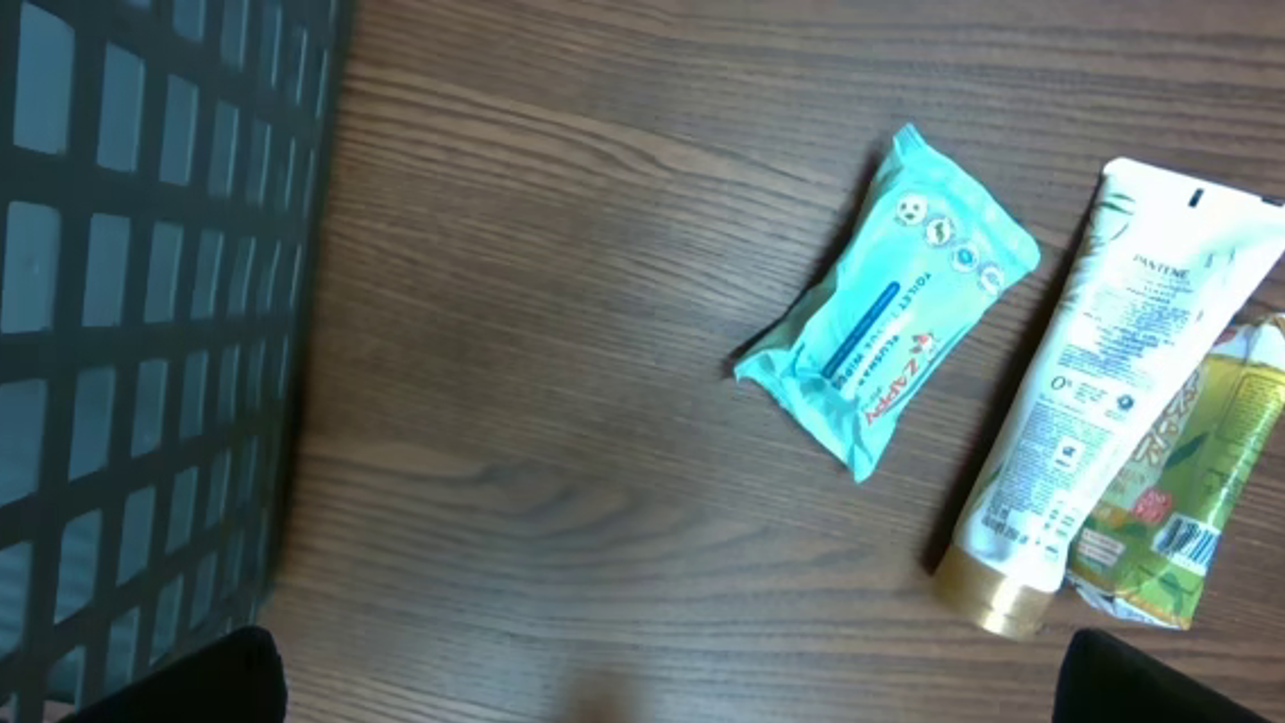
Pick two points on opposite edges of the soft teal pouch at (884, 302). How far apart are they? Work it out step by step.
Physical span ≈ 12.3 cm
Edge pixels: (795, 415), (978, 184)
Span in pixels = √((978 − 795)² + (415 − 184)²) = 295 px
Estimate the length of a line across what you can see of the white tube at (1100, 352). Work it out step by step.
Physical span ≈ 21.1 cm
Edge pixels: (939, 595), (1213, 184)
Span in pixels = √((1213 − 939)² + (595 − 184)²) = 494 px
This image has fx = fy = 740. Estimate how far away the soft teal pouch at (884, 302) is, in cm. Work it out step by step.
Distance = focal length × physical span / span in pixels = 740 × 12.3 / 295 = 30.9 cm
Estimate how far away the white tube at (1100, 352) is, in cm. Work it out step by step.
Distance = focal length × physical span / span in pixels = 740 × 21.1 / 494 = 31.6 cm
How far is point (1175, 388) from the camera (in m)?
0.299
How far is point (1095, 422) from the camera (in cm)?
30.4
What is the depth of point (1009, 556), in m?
0.310
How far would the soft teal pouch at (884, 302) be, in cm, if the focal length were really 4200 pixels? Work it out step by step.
Distance = focal length × physical span / span in pixels = 4200 × 12.3 / 295 = 175.1 cm
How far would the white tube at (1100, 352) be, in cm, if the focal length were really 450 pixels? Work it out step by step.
Distance = focal length × physical span / span in pixels = 450 × 21.1 / 494 = 19.2 cm
